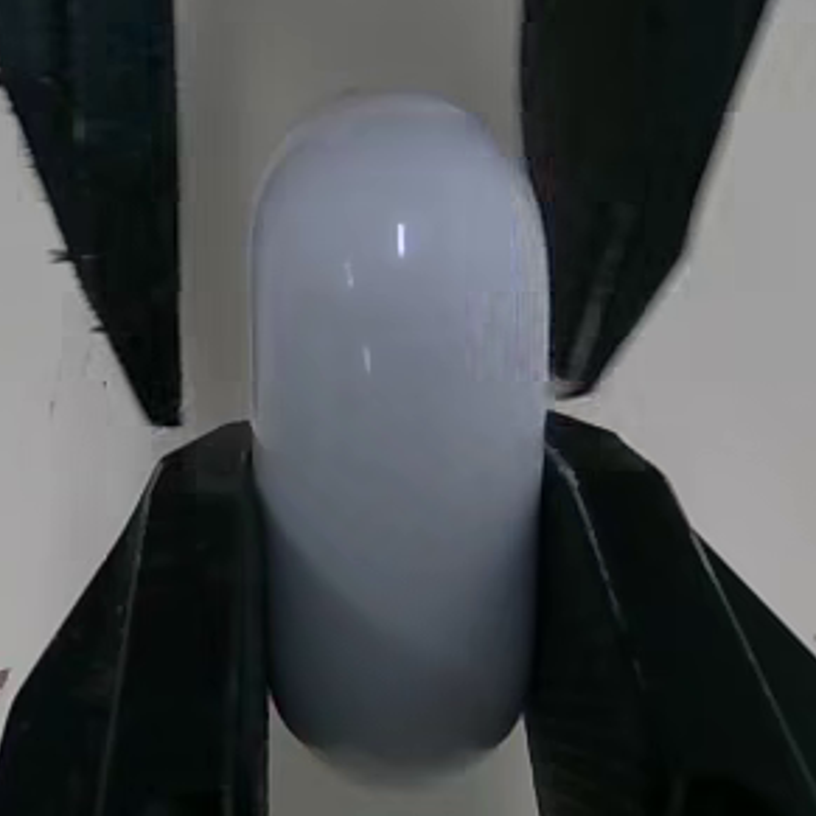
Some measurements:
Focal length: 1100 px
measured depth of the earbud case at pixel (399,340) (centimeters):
7.2
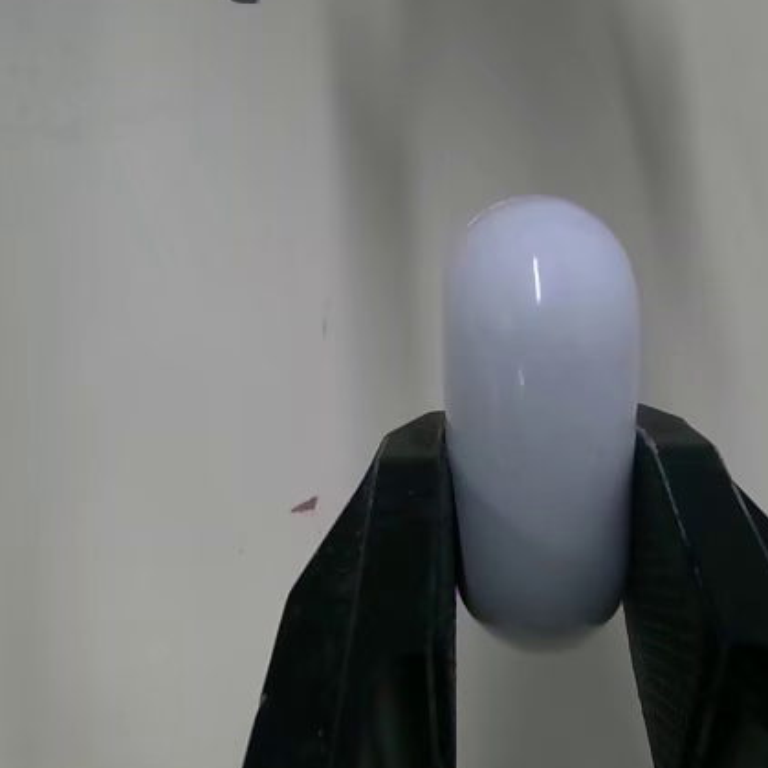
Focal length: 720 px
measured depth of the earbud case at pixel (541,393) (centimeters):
7.1
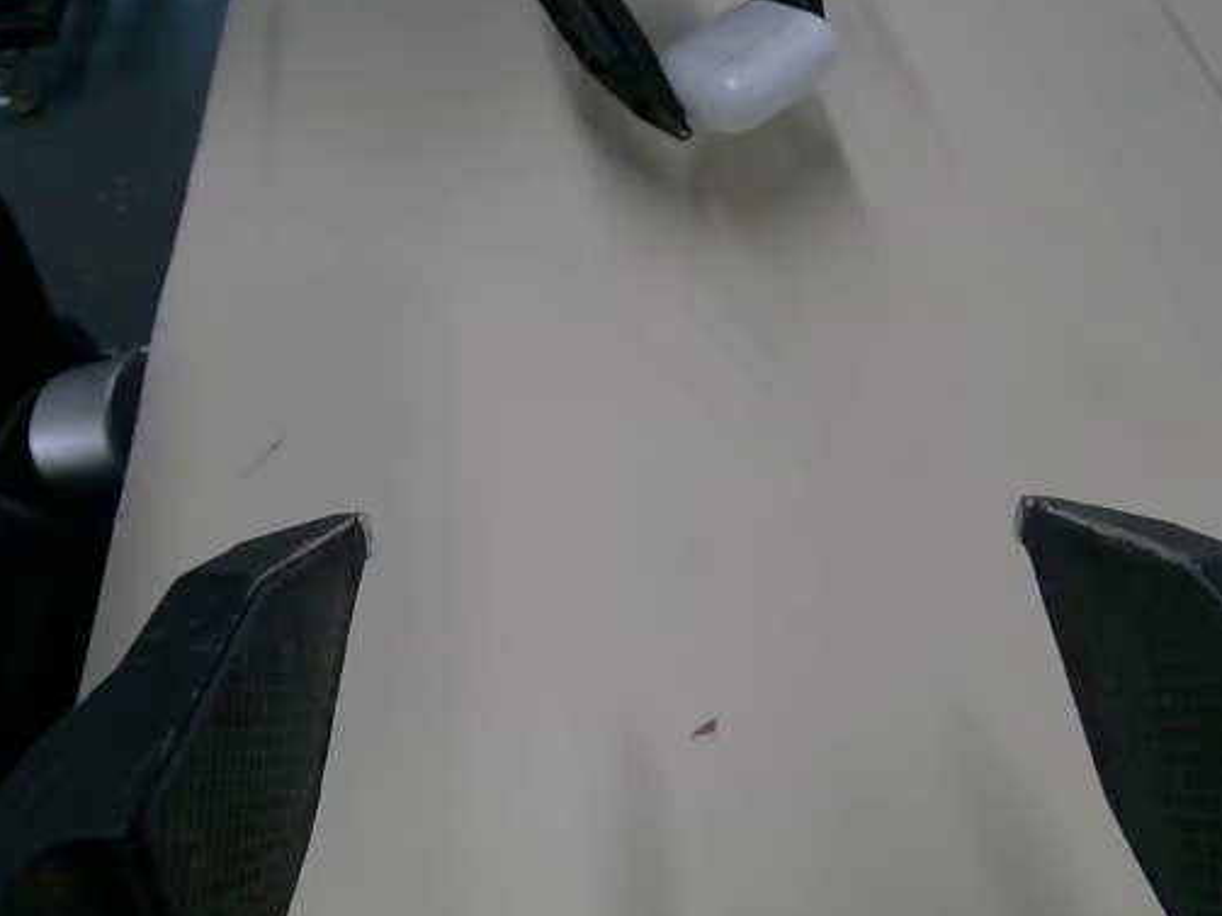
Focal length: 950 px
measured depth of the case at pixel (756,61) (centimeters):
28.0
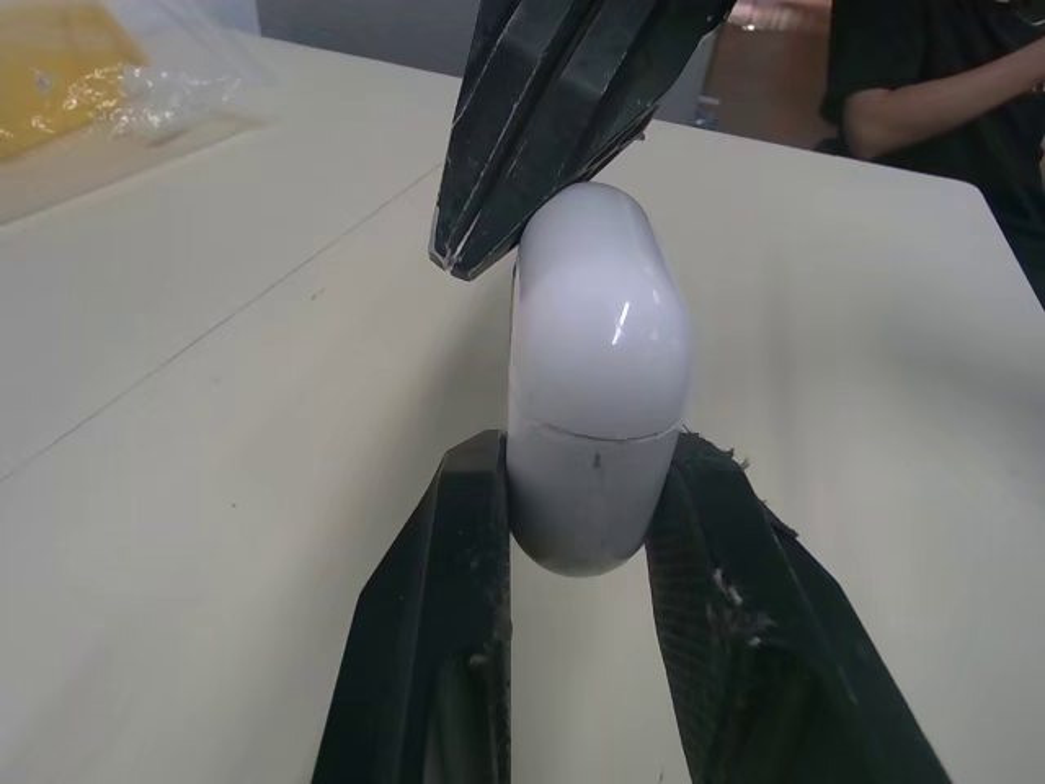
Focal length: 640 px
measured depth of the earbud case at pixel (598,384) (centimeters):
6.6
